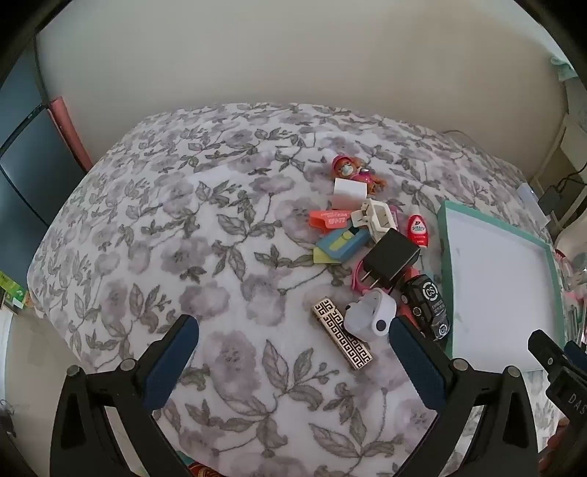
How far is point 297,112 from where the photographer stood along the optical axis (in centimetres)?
46.7

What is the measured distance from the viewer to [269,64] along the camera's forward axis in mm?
438

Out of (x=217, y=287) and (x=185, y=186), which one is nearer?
(x=217, y=287)

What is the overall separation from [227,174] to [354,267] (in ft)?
0.81

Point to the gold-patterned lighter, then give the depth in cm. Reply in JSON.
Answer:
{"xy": [342, 338], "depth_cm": 20.3}

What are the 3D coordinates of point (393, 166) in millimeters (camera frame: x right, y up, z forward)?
(179, 151, 349)

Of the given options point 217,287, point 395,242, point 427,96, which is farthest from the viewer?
point 427,96

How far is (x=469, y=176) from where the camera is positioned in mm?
339

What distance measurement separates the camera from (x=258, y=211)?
0.31 meters

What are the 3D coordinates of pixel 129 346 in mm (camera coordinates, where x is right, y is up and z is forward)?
(-206, -120, 212)

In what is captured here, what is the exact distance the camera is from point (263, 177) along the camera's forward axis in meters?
0.34

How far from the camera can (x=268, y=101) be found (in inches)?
20.75

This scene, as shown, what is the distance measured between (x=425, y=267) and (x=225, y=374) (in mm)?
265

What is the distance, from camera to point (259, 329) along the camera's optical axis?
0.23 meters

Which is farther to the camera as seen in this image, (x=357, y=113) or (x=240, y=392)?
(x=357, y=113)

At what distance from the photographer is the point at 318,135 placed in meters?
0.40

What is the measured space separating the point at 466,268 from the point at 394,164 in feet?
0.72

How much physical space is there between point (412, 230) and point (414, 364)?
227mm
